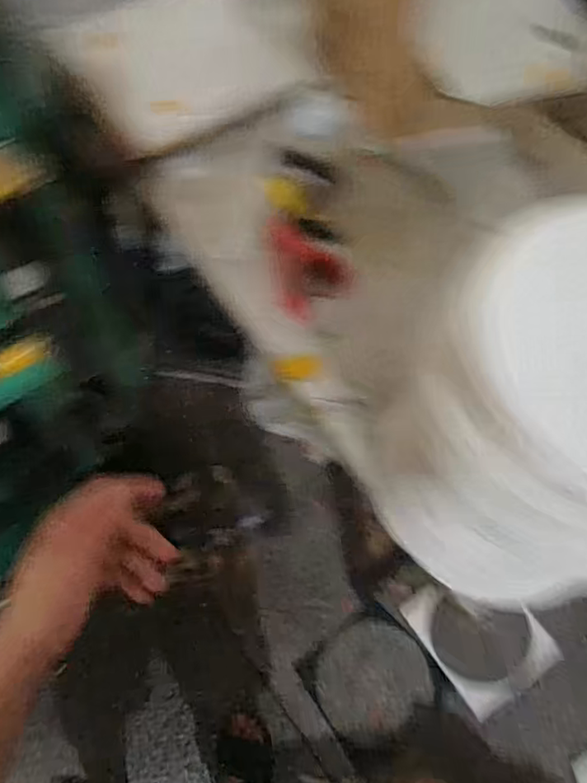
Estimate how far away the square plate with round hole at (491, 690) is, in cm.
142.1
